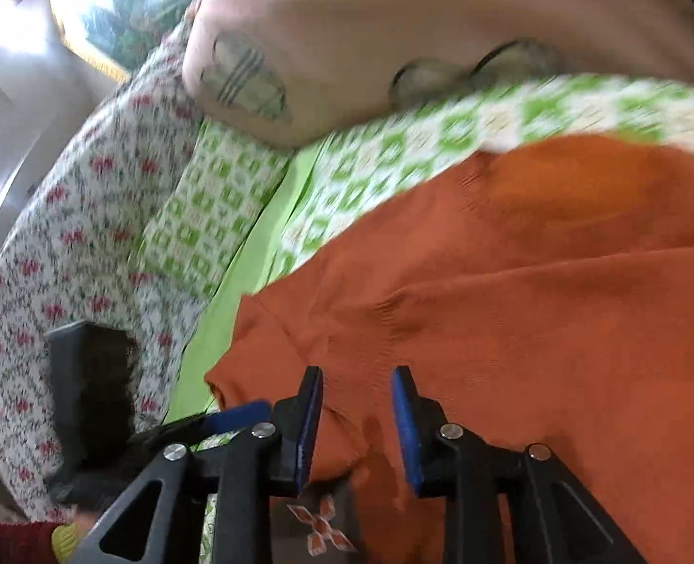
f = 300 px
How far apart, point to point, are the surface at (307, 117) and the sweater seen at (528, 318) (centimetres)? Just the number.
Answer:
40.3
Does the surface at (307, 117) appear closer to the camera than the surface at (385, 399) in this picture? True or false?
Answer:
False.
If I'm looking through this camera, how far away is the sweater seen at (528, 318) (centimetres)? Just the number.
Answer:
11.7
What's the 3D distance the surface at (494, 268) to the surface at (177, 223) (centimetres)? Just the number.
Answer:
53.0
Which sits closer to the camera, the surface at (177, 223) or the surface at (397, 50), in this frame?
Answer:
surface at (397, 50)
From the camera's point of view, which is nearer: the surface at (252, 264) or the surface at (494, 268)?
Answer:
surface at (494, 268)
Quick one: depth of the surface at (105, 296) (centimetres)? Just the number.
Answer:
42.9
